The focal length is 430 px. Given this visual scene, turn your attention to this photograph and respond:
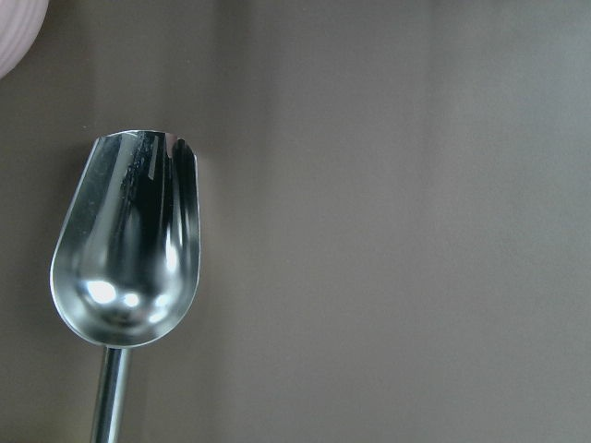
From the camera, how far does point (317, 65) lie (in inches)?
12.18

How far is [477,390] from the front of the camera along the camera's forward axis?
13.61 inches

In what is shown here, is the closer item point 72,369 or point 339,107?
point 339,107

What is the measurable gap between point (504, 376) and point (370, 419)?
0.373 feet

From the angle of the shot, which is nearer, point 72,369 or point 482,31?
point 482,31

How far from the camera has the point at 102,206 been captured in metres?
0.293

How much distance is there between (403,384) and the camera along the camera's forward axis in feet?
1.127

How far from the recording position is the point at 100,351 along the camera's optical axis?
0.335 metres

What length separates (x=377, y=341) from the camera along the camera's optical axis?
1.110 ft

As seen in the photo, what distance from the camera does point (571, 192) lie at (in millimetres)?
325

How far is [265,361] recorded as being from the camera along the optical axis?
339mm

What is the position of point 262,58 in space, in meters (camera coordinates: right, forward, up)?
(-0.024, 0.308, 0.117)

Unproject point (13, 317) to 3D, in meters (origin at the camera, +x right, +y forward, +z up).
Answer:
(-0.219, 0.329, -0.076)

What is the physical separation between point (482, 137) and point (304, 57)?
0.474 ft

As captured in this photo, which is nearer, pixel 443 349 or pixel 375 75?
pixel 375 75

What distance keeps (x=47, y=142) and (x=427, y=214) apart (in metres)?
0.287

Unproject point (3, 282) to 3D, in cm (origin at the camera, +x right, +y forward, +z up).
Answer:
(-22.4, 32.5, -4.8)

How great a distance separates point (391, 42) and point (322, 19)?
0.052m

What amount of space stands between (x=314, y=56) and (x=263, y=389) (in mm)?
259

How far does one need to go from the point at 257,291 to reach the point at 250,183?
8.4 centimetres

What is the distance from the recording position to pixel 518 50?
0.311 m
